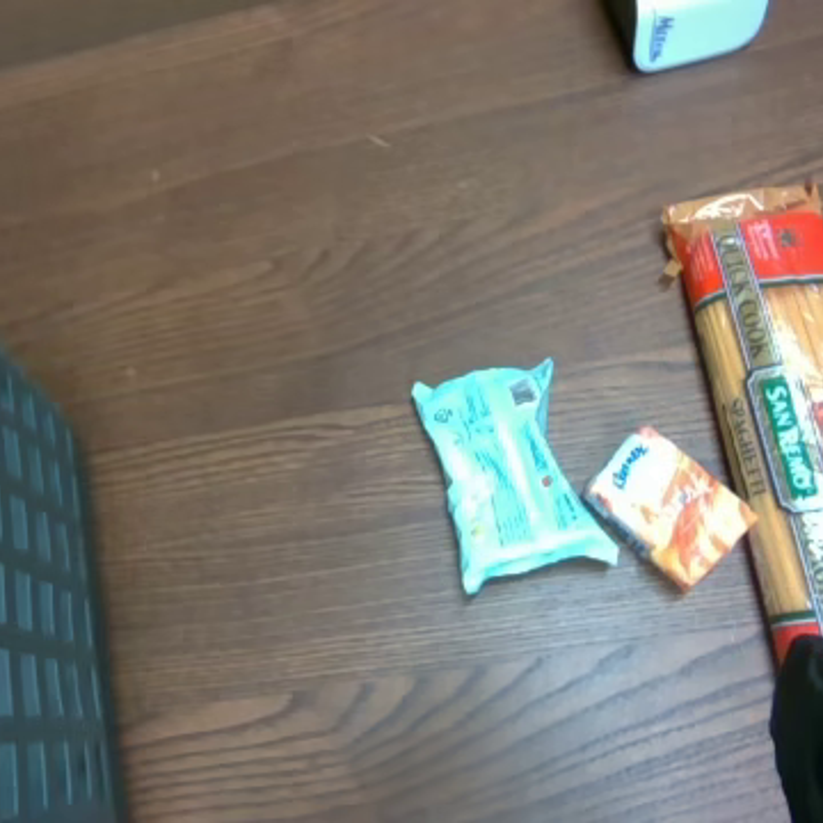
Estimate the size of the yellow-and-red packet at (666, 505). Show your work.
Real size: about 7.2 cm
Endpoints: (612, 460), (724, 554)
Size in the image = sqrt((724 - 612)^2 + (554 - 460)^2) = 146 px
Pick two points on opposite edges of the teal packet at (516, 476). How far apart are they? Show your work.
Real size: about 11.8 cm
Endpoints: (488, 371), (540, 565)
Size in the image = sqrt((540 - 488)^2 + (565 - 371)^2) = 201 px
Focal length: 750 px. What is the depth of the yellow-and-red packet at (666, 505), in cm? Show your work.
Distance = focal length * real size / size in the image = 750 * 7.2 / 146 = 37.0 cm
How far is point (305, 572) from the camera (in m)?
0.43
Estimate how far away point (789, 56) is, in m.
0.51
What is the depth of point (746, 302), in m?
0.41
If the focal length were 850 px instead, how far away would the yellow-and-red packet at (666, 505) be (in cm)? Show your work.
Distance = focal length * real size / size in the image = 850 * 7.2 / 146 = 41.9 cm
